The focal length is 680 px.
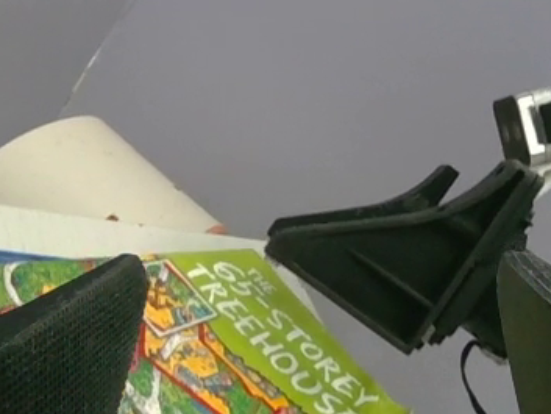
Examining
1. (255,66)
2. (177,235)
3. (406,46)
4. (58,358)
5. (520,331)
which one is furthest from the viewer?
(255,66)

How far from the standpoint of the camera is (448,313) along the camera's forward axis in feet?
0.988

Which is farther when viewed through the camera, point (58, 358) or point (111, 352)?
point (111, 352)

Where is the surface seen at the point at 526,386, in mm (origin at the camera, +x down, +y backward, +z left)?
(34, -126, -48)

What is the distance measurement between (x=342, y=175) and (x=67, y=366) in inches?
26.16

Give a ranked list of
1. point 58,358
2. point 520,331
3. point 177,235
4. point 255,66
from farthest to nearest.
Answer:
point 255,66
point 177,235
point 520,331
point 58,358

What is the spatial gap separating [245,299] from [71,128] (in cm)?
36.0

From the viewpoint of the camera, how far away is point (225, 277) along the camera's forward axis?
33.5 centimetres

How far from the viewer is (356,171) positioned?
75.8 cm

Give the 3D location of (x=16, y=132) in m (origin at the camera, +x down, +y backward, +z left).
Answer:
(-0.087, -0.816, 0.296)

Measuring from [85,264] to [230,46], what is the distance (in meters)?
0.519

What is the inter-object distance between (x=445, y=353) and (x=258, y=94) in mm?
372

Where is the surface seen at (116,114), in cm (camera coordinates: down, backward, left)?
(-11.3, -85.0, 19.1)

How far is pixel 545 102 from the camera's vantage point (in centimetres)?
35.1

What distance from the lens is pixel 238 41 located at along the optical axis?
764 millimetres

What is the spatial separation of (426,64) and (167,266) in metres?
0.465

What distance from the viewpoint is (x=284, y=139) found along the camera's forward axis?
779 millimetres

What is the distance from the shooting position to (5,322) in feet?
0.351

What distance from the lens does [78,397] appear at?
0.118 meters

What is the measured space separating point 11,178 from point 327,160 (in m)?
0.335

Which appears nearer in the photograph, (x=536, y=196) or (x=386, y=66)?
(x=536, y=196)

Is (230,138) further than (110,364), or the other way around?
(230,138)

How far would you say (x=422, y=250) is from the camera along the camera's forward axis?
304 millimetres
